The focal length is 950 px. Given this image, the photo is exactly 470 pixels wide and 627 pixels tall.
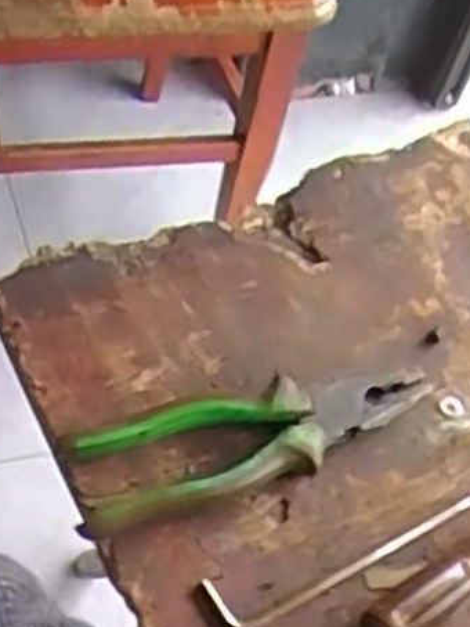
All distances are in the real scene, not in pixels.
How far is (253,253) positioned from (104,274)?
88 millimetres

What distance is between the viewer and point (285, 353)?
1.739 feet

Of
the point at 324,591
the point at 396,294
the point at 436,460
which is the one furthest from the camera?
the point at 396,294

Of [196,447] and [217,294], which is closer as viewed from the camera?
[196,447]

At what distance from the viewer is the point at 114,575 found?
1.451 feet

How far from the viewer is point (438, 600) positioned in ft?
1.43

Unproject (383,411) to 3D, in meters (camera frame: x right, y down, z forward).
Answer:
(0.075, 0.051, 0.499)

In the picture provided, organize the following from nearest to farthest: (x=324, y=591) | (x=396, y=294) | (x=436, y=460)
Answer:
(x=324, y=591) → (x=436, y=460) → (x=396, y=294)

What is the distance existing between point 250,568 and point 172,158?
0.80 meters

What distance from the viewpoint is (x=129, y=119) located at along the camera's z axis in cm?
153.2

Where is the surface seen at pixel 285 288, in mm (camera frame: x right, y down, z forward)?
(28, -13, 558)

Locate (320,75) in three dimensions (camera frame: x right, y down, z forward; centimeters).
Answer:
(12.7, -36.4, 158.5)

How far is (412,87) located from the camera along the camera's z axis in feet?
5.35

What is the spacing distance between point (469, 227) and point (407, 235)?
41 millimetres

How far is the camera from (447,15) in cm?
153.7

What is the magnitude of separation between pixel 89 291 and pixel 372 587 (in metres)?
0.22

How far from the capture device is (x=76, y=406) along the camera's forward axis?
0.49 meters

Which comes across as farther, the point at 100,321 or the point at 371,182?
the point at 371,182

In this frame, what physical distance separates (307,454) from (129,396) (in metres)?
0.10

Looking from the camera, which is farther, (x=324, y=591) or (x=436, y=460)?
(x=436, y=460)

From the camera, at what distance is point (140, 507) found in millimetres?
450

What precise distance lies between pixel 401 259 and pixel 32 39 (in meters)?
0.56

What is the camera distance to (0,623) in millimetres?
195
